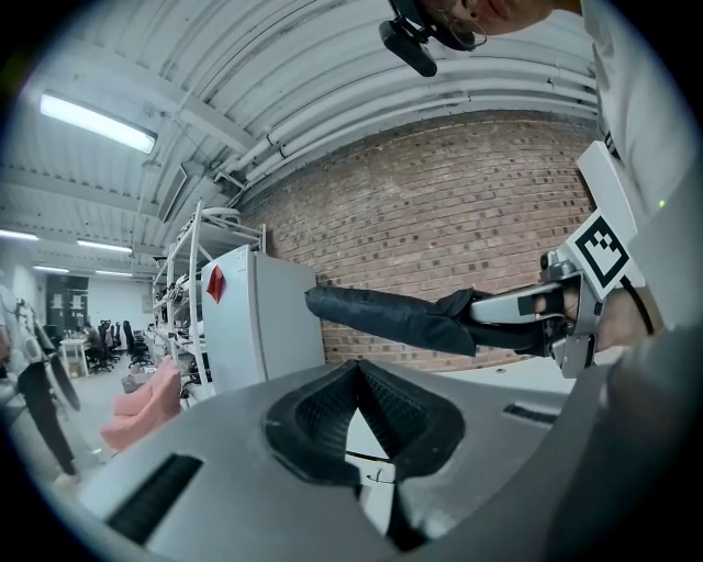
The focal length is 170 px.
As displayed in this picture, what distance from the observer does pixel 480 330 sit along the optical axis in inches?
6.20

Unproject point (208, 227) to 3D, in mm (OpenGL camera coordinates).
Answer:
(-1042, 368, -939)

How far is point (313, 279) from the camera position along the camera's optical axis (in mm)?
1095

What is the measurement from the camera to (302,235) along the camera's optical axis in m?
1.287

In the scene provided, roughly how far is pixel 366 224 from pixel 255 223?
1244 mm

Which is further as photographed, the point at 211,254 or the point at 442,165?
the point at 211,254

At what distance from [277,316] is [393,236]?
2.653ft

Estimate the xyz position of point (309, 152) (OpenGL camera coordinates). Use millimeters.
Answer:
(-408, 1181, -1292)

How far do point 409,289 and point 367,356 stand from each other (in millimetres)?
508

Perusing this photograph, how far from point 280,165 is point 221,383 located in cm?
169.7

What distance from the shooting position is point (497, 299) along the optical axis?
0.142m

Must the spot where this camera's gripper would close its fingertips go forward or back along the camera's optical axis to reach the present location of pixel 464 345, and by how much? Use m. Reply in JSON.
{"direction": "forward", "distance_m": 0.056}

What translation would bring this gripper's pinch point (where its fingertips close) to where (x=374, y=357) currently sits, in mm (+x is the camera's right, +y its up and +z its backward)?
(126, -452, -891)

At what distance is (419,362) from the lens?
2.933 ft

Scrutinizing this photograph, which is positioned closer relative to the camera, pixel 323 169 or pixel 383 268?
pixel 383 268

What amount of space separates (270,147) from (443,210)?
4.895ft

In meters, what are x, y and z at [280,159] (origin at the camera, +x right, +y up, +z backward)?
(-0.622, 1.025, -1.175)

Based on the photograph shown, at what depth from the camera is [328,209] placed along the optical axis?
47.59 inches

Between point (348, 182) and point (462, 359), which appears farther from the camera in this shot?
point (348, 182)

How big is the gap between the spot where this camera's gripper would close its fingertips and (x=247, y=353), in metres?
0.714

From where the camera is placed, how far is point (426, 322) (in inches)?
7.51

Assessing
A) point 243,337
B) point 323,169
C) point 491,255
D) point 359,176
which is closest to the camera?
point 243,337

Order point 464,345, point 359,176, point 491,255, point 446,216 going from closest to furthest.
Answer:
1. point 464,345
2. point 491,255
3. point 446,216
4. point 359,176

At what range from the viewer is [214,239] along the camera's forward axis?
3.660 feet

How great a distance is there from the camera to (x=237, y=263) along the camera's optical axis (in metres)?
0.642

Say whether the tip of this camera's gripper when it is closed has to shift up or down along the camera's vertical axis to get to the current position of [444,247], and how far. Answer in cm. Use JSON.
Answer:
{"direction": "up", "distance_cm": 23.6}

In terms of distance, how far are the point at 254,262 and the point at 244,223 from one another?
1.399 metres
